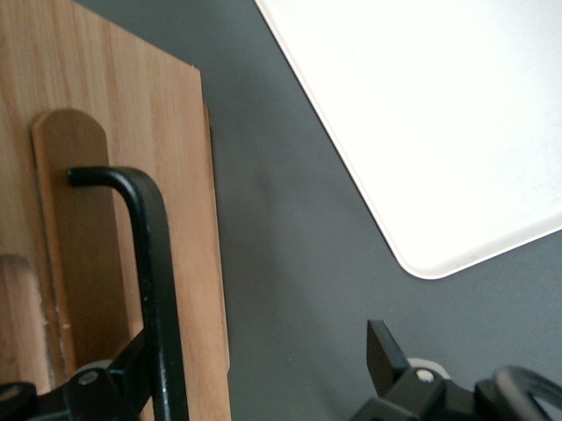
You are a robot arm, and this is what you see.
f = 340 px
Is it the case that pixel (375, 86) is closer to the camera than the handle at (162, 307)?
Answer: nope
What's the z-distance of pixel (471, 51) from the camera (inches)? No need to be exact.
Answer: approx. 13 inches
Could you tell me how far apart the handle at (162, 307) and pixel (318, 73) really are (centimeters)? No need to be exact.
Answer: approx. 31 centimeters
